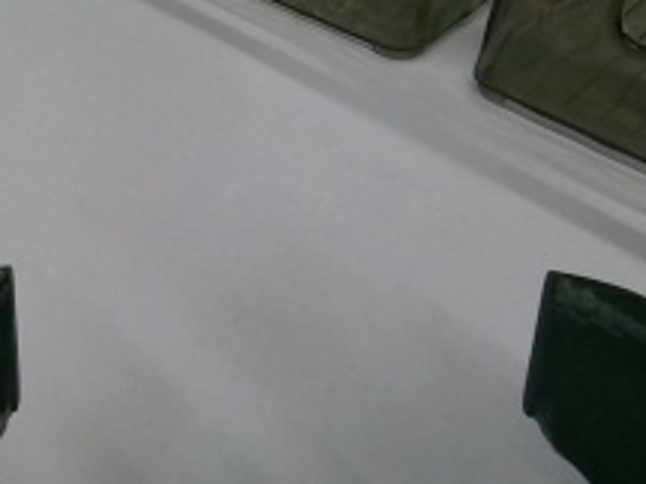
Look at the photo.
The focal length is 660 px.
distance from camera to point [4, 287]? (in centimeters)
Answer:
8.6 centimeters.
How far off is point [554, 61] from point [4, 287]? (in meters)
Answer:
0.164 meters.
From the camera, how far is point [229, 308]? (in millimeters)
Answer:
156 millimeters.
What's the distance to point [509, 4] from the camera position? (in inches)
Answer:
7.7 inches.
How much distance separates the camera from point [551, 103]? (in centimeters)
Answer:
20.3 centimeters.
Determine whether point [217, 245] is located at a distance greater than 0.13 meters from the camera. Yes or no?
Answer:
Yes.
